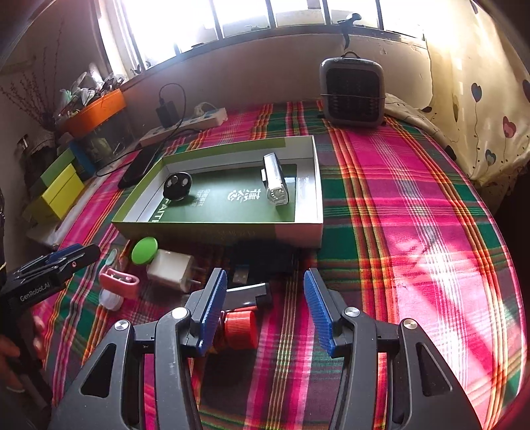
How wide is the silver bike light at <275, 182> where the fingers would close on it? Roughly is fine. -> 0.02 meters
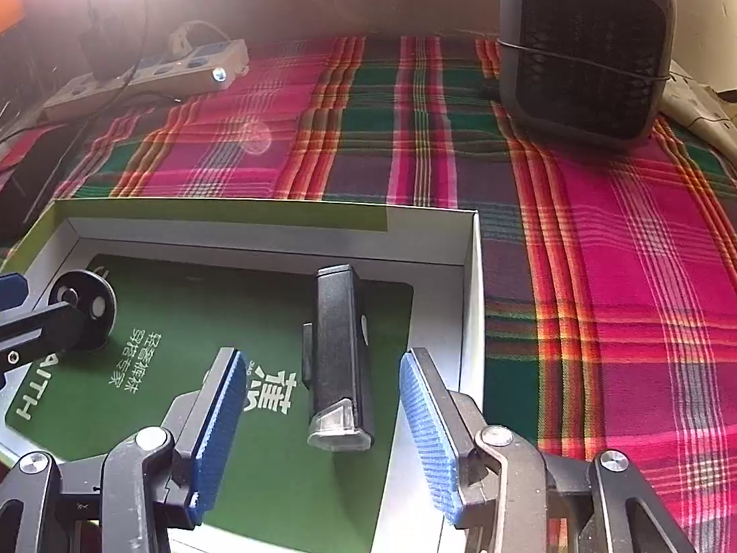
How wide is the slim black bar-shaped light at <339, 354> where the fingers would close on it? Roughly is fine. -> 0.02 meters
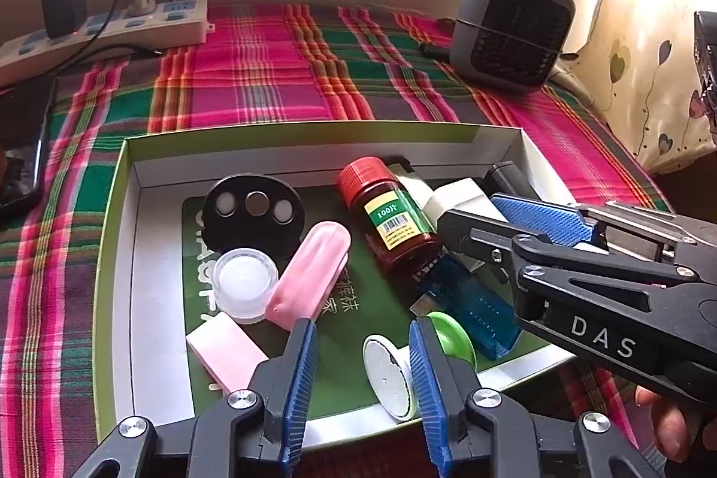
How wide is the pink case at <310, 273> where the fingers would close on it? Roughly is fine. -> 0.02 meters
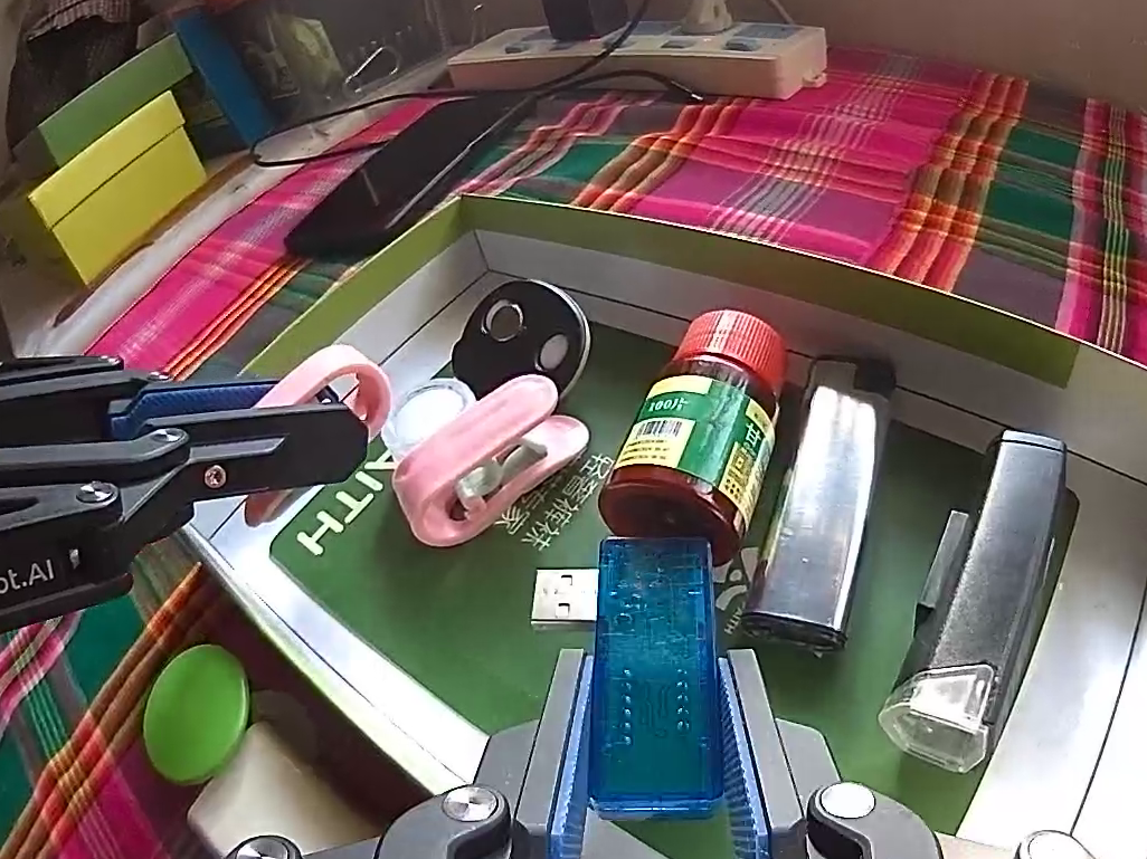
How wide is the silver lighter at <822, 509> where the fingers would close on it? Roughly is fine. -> 0.02 meters
